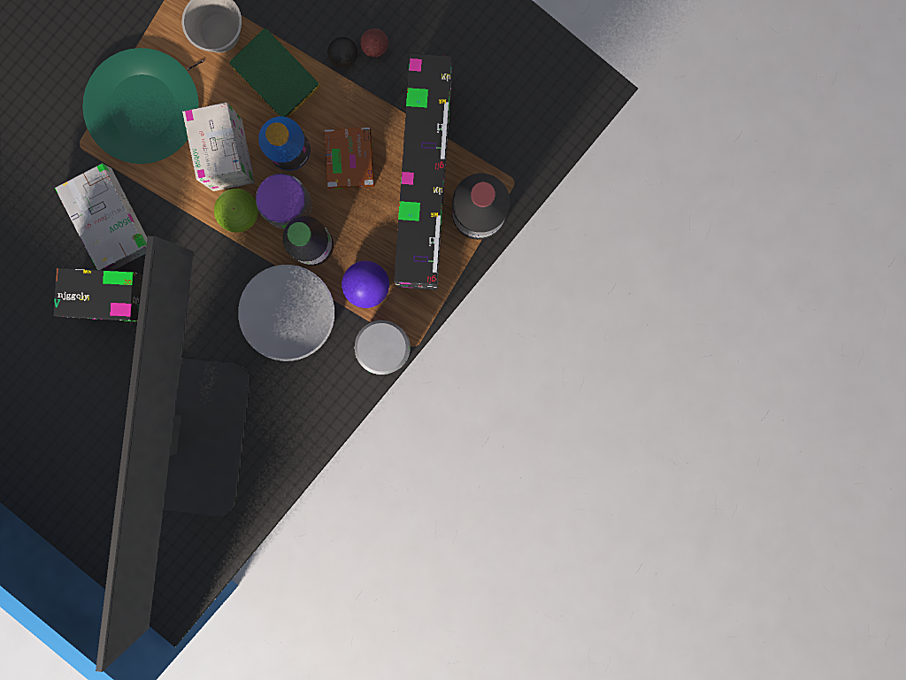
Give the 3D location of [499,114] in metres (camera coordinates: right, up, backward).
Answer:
(0.066, 0.322, -2.455)

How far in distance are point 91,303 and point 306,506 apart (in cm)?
95.0

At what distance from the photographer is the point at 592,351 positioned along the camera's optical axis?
314.4 cm

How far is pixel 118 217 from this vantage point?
7.818ft

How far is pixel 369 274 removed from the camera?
238.8 cm

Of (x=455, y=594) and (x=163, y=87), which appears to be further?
(x=455, y=594)

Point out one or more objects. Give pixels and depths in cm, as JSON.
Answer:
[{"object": "box", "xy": [218, 147], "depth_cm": 228.2}, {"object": "sponge", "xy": [274, 73], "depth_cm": 242.5}]

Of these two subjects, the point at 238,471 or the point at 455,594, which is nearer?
the point at 238,471

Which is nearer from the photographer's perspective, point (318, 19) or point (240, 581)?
point (318, 19)

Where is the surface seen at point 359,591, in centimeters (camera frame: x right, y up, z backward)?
(-17.0, -45.8, -314.0)

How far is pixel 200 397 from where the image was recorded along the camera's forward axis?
8.008ft

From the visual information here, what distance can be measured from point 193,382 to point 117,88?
0.43 m

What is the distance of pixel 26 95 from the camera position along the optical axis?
2452mm

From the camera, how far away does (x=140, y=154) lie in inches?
96.02

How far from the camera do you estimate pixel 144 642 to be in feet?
7.74

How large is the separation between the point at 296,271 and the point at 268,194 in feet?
0.44

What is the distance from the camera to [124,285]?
7.497 feet

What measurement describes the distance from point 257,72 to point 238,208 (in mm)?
198
